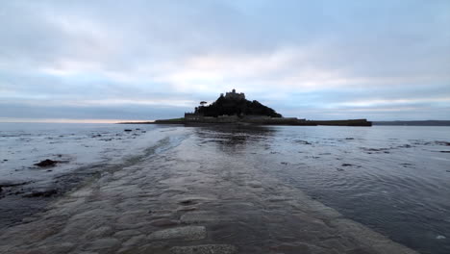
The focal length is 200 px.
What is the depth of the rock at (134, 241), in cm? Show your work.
Opposite edges: (123, 245), (145, 235)
Physical size ≈ 39.8 cm
Size in pixels = √((145 - 123)² + (245 - 235)²) = 24 px
Depth = focal length × physical size / size in pixels = 200 × 39.8 / 24 = 331.7 cm
